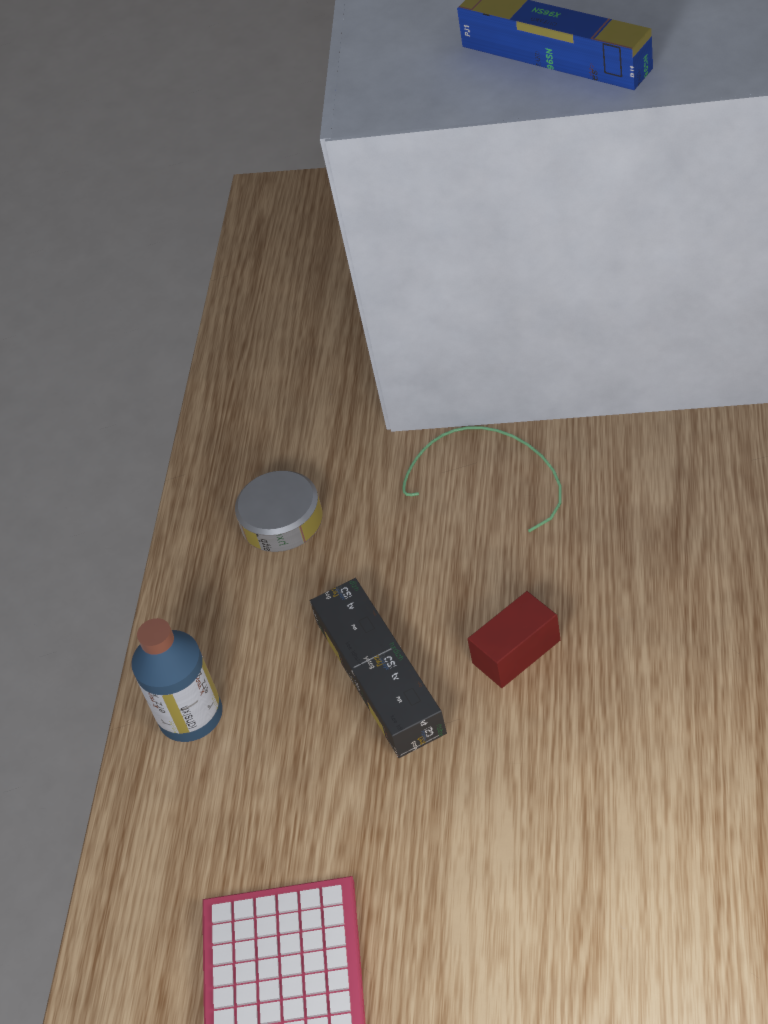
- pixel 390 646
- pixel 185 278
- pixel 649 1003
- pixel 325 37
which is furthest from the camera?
pixel 325 37

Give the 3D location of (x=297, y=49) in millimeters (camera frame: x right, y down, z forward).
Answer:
(-189, -1011, 3628)

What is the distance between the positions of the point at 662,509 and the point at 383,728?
36.2cm

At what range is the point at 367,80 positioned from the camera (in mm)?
1514

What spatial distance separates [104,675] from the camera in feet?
8.531

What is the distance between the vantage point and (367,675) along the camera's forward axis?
150.4cm

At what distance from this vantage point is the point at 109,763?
153.4cm

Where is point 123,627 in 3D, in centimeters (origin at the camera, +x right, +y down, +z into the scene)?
(-41.7, 18.5, 265.7)

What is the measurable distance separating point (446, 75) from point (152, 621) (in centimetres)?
55.7

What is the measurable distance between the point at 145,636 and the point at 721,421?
63.0 centimetres

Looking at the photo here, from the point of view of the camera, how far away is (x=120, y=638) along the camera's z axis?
264.3 centimetres

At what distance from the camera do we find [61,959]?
1.412 metres

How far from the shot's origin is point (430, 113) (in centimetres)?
146.7

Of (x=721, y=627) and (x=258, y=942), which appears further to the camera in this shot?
(x=721, y=627)

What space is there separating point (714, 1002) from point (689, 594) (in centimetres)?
40.0

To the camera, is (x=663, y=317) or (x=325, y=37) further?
(x=325, y=37)

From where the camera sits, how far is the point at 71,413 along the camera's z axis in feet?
9.832

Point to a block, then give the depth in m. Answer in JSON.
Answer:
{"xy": [514, 639], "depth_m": 1.500}
